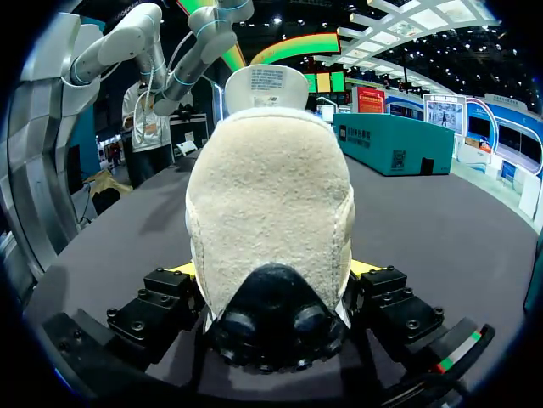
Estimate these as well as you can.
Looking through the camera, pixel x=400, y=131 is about 0.307 meters away.
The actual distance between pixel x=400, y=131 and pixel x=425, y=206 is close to 0.186 meters.
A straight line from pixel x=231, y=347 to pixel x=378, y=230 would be 0.194 meters long.
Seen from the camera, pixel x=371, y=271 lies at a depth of 0.075 meters.
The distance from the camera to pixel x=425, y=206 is 0.216 meters.
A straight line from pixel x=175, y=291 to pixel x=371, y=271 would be 0.092 meters long.
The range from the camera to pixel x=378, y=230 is 0.182 meters.
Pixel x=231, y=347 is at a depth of 0.044 meters.
